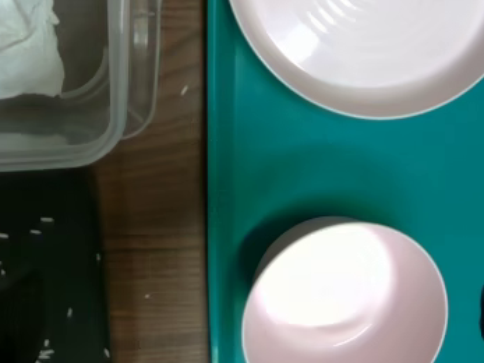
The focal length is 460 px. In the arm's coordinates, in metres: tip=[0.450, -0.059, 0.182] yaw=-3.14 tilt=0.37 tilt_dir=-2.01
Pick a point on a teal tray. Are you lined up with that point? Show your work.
Teal tray: pixel (466, 175)
Going straight down, the gripper lands at: (216, 150)
Gap right in the picture ~ 0.168 m
Gap up in the picture ~ -0.020 m
Picture right, in the arm's axes = (cos(yaw), sin(yaw)) = (cos(-3.14), sin(-3.14)) = (-1.000, -0.002)
Picture up, in the arm's axes = (-sin(yaw), cos(yaw)) = (0.002, -1.000)
Move = gap right * picture right + gap up * picture up = 0.168 * (-1.000, -0.002) + (-0.020) * (0.002, -1.000) = (-0.168, 0.020) m
Goal = tip + move = (0.450, -0.059) + (-0.168, 0.020) = (0.282, -0.039) m
Length of the move = sqrt((-0.168)**2 + 0.020**2) = 0.169 m
Lined up (within 0.02 m)? 0.169 >= 0.02, so no
